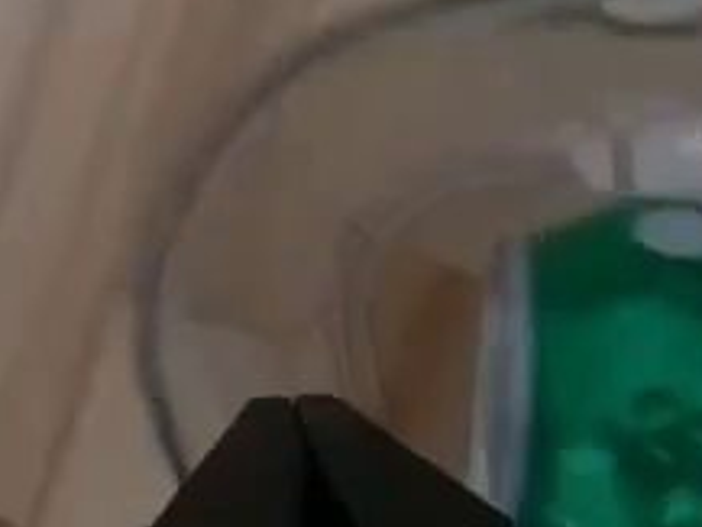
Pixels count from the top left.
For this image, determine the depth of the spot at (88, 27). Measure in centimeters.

Approximately 19.9 cm.

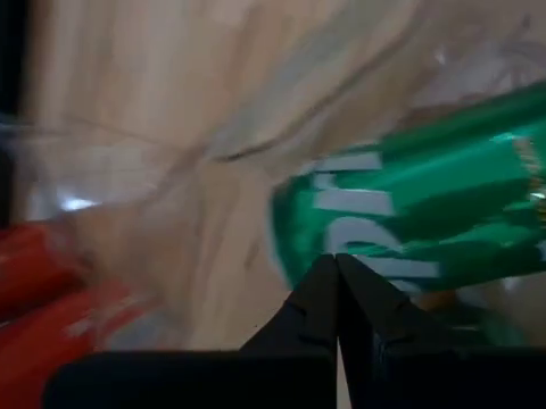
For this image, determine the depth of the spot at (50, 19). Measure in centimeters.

Approximately 25.1 cm.

